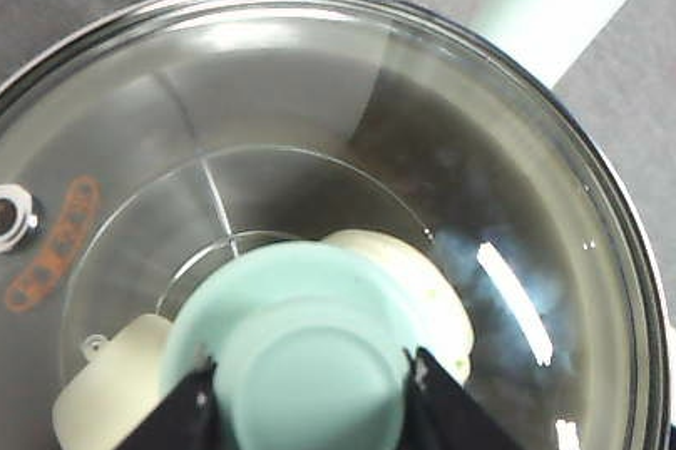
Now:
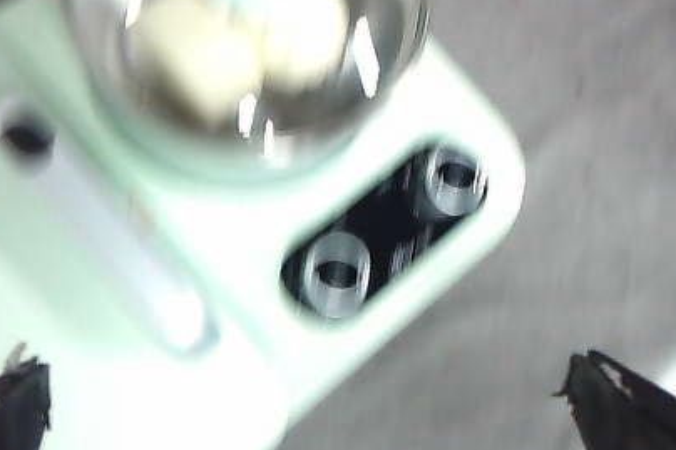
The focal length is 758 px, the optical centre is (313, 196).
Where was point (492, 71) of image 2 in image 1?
[657, 207]
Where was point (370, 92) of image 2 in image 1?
out of view
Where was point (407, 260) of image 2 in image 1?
out of view
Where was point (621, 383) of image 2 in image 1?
on the gripper
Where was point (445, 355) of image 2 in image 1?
out of view
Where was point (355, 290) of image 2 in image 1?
out of view
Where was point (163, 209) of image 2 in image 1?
out of view
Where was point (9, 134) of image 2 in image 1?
out of view
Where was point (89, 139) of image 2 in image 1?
out of view
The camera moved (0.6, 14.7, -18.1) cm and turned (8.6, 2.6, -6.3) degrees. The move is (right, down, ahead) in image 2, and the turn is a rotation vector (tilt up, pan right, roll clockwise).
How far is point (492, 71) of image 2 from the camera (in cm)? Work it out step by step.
In image 1: (657, 207)
Lens distortion: small
Corrected for the turn = (657, 207) rotated by (-8.6, -2.6, 6.3) degrees = (612, 356)
Shift in y = 356 - 71 = 285 px
Pixels from centre = 356 - 196 = 160 px
Depth = (focal length * move down - pixels from centre * move ahead) / shift = (758 * 14.7 - 160 * (-18.1)) / 285 = (11142.6 - (-2896)) / 285 = 14038.6 / 285 = 49.3 cm
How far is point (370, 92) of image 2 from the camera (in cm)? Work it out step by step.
In image 1: out of view, so can't triangulate
Estimated depth ≈ 32.8 cm
